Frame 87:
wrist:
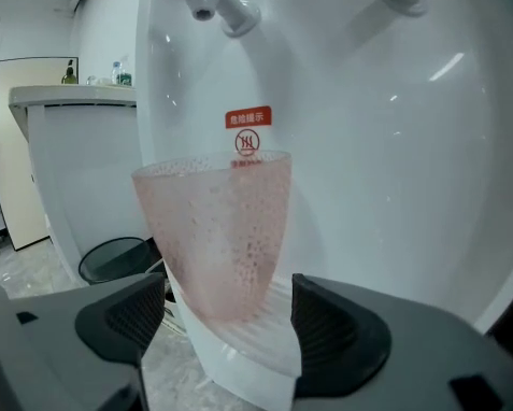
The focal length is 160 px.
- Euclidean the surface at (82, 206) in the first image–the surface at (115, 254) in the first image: 20 cm
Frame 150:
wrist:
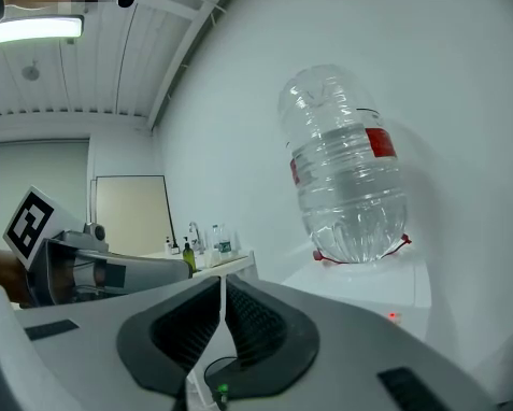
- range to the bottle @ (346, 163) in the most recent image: 28 cm
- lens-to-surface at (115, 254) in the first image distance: 42 cm
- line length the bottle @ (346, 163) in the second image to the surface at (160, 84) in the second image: 248 cm
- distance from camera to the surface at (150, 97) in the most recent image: 173 cm
